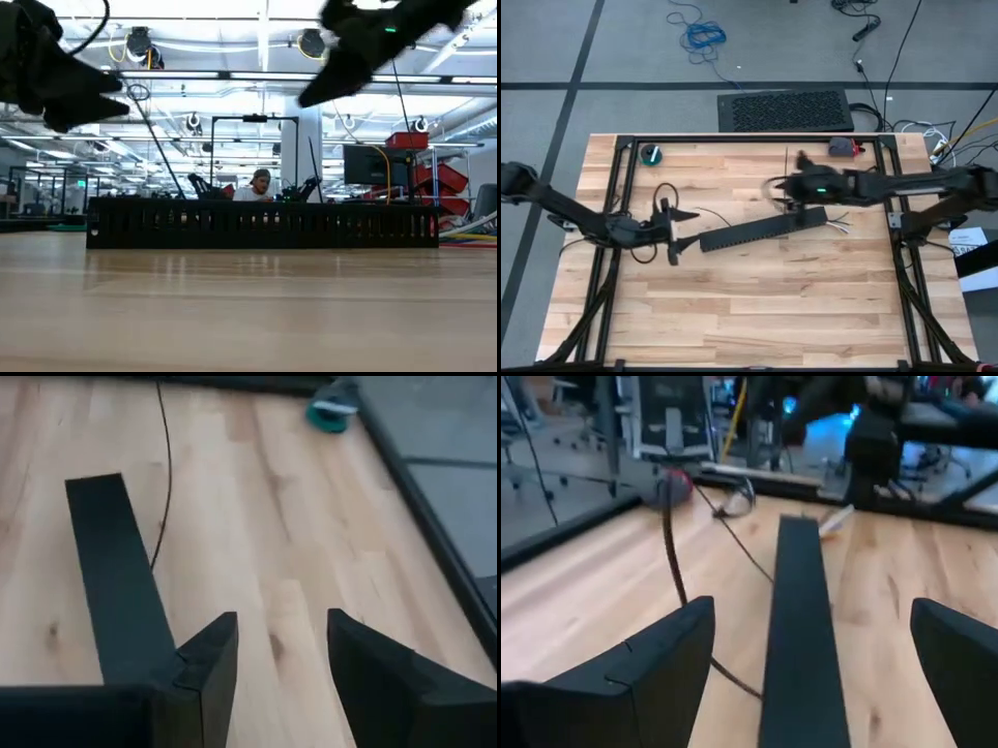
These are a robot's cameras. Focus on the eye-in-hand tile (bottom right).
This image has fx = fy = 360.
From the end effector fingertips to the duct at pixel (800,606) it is 7 inches.
